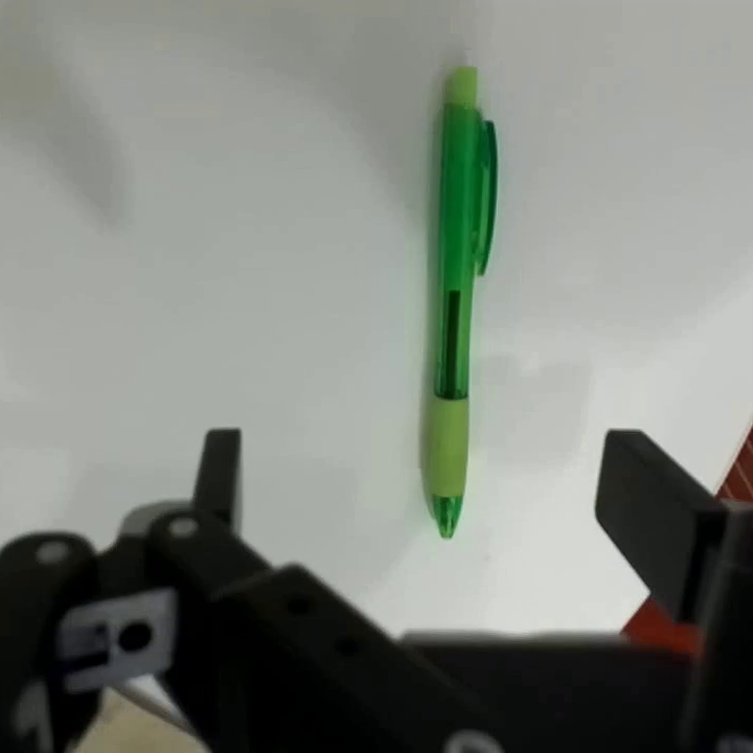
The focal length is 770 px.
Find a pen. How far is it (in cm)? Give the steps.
Position in the image: (458, 229)
Edge pixels: (449, 538), (470, 67)
Apparent size = sqrt((470 - 449)**2 + (538 - 67)**2) = 471 px
True size ~ 14.0 cm
Depth = focal length * true size / apparent size = 770 * 14.0 / 471 = 22.9 cm
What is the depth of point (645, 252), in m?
0.217
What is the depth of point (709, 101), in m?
0.203
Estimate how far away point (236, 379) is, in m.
0.230
